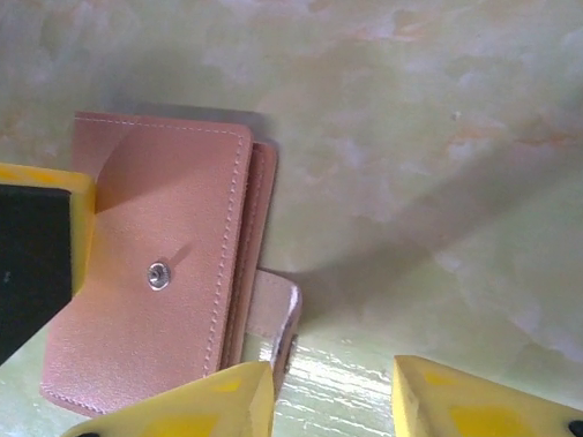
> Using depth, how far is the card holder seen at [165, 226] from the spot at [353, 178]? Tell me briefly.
2.7 inches
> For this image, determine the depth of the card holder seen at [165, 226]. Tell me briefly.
Close to 6.3 inches.
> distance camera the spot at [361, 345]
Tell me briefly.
About 5.5 inches from the camera.
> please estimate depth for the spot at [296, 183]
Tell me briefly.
About 5.8 inches from the camera.
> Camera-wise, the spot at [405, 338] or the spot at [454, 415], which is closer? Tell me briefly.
I'd say the spot at [454, 415].
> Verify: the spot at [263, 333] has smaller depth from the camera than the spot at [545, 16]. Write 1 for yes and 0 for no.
0
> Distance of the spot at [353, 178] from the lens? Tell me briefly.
Estimated at 5.5 inches.
